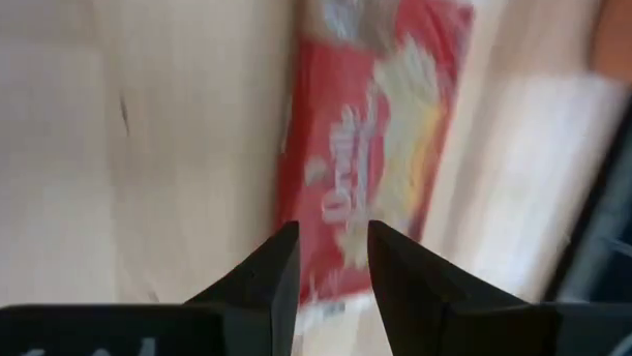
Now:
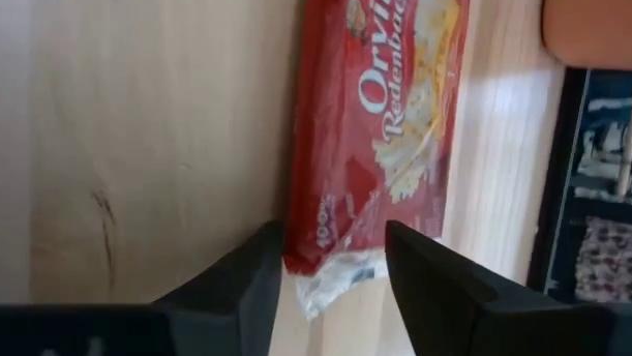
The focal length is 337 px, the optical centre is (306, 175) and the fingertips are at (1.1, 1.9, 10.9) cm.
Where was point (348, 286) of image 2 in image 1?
[321, 316]
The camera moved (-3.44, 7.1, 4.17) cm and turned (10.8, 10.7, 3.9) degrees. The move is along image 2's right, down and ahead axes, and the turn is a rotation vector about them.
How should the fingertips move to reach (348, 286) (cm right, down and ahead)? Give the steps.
In image 1: (321, 316)
Lens distortion: small
Corrected for the turn = (321, 316) rotated by (-10.8, -10.7, -3.9) degrees = (269, 400)
Parallax in y = 400 − 286 = 114 px
Pixels from centre = 400 − 175 = 225 px
Depth = (focal length × move down − pixels from centre × move ahead) / parallax = (337 × 7.1 − 225 × 4.17) / 114 = (2392.7 − 938.25) / 114 = 1454.45 / 114 = 12.8 cm
Right of the camera = (x − centre x) × depth / focal length = (348 − 306) × 12.8 / 337 = 1.6 cm
Down from the camera = (y − centre y) × depth / focal length = (286 − 175) × 12.8 / 337 = 4.2 cm
Offset = (right, down, depth) − fingertips = (1.6, 4.2, 12.8) − (1.1, 1.9, 10.9) = (0.5, 2.3, 1.9) cm
Would the fingertips close on that exact spot? no
